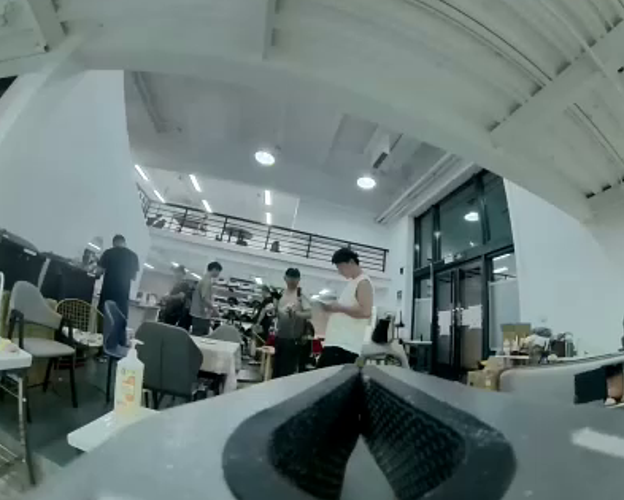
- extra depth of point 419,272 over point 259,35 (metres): 4.76
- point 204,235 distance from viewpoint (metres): 7.07
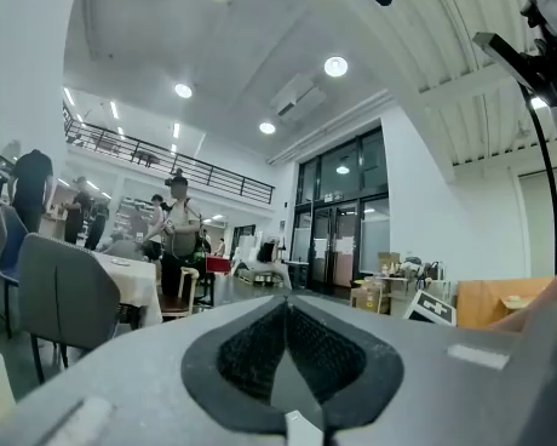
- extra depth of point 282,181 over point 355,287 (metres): 3.09
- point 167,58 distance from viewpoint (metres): 3.58
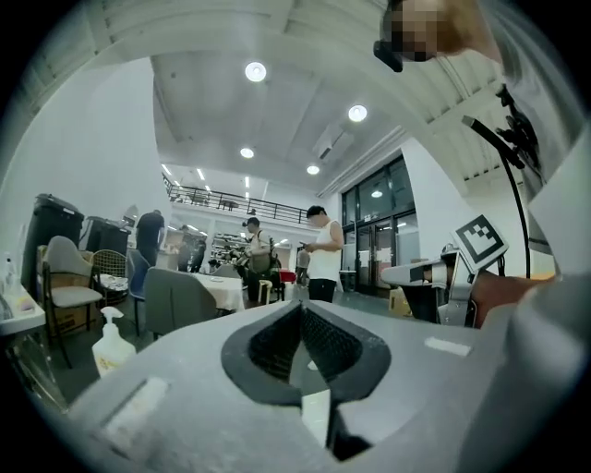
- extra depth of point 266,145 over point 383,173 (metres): 0.94
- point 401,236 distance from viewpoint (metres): 3.55
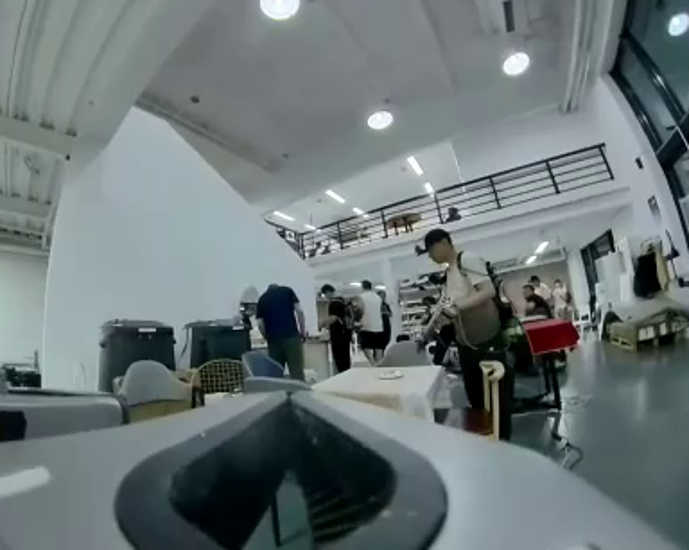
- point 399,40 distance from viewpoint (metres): 4.07
